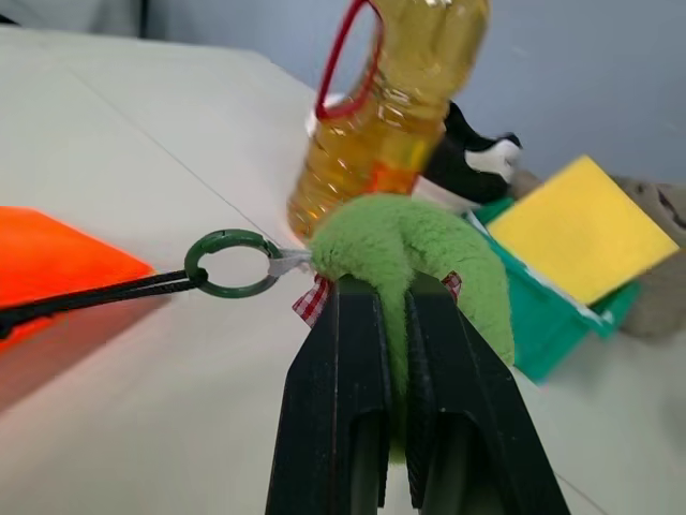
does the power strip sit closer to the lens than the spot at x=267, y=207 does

Power strip not found.

More than 0.21 metres between the camera and the fuzzy green charm?

No.

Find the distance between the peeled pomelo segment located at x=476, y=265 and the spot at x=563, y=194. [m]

Not in this picture.

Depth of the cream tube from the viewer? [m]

Cream tube not found.

